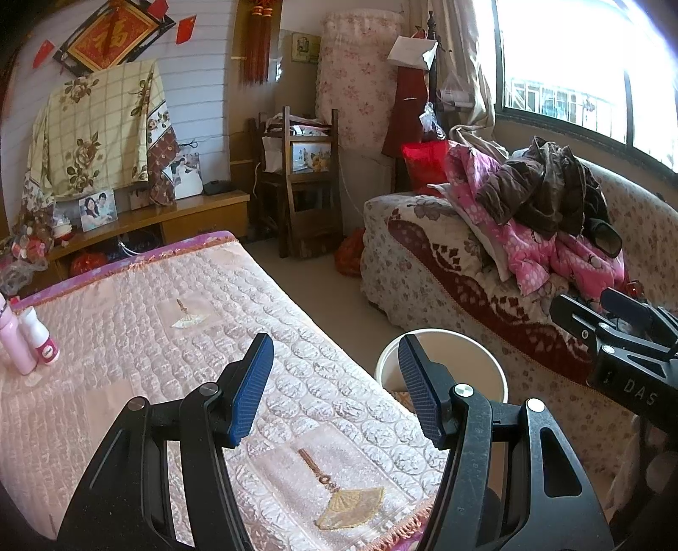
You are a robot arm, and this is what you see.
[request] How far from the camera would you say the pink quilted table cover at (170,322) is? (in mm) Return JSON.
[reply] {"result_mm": 386}
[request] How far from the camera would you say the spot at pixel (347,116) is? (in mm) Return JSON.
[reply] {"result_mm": 1451}
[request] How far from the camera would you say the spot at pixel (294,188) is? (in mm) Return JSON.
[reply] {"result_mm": 1417}
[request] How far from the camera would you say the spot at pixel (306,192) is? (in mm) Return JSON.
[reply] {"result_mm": 1487}
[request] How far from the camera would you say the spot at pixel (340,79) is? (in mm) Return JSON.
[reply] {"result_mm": 1334}
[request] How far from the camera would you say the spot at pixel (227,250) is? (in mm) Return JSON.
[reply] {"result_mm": 644}
